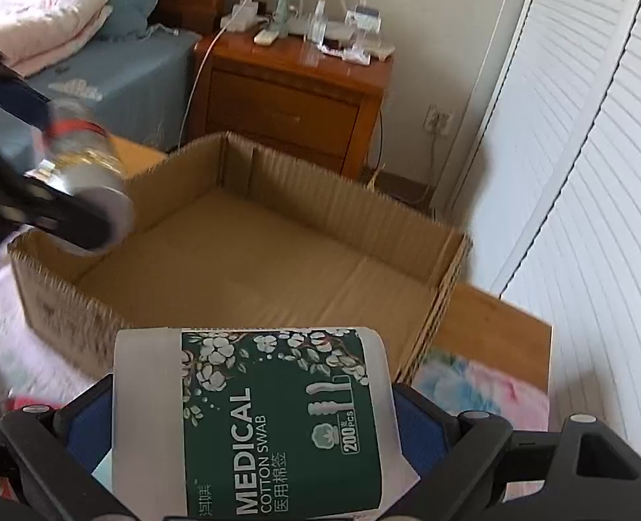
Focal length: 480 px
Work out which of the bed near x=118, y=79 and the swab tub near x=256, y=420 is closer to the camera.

swab tub

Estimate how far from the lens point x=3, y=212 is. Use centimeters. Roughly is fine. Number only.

14

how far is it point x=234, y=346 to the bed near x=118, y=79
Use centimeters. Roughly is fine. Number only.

96

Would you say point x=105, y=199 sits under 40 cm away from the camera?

yes

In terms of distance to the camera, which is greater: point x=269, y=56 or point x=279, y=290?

point x=269, y=56

